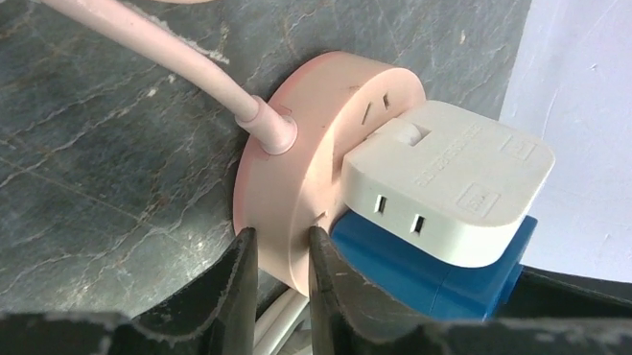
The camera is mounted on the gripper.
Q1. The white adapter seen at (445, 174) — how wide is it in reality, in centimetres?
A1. Roughly 5.5 cm.

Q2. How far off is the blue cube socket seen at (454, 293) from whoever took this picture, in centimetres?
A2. Roughly 13.6 cm.

